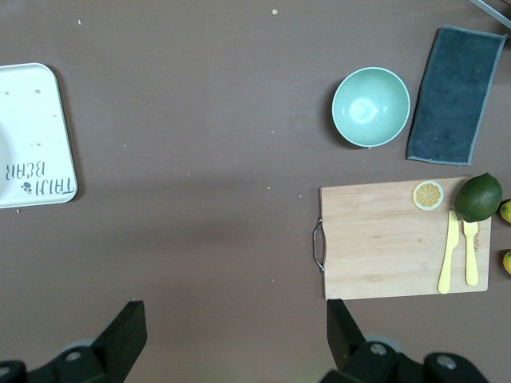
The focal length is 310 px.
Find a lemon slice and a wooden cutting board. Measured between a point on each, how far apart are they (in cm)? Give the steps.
Lemon slice: at (428, 193), depth ≈ 58.8 cm
Wooden cutting board: at (384, 243), depth ≈ 61.0 cm
Offset in the image plane ≈ 12.5 cm
Depth offset = 61.0 - 58.8 = 2.2 cm
Distance = √(offset in the image plane² + depth offset²) = √(12.5² + 2.2²) = 12.7 cm
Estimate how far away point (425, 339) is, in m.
0.654
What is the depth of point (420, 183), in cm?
58.6
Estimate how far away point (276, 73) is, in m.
0.570
